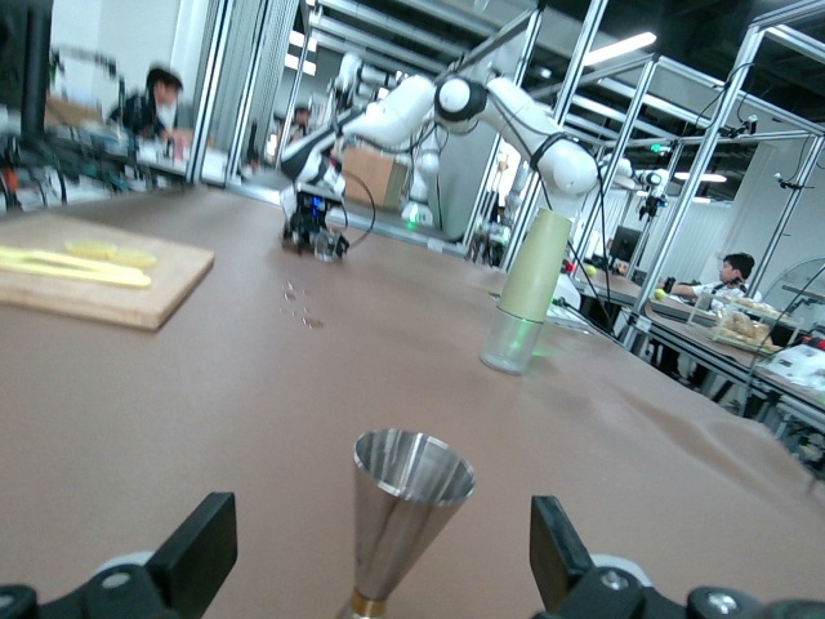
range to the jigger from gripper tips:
30 millimetres
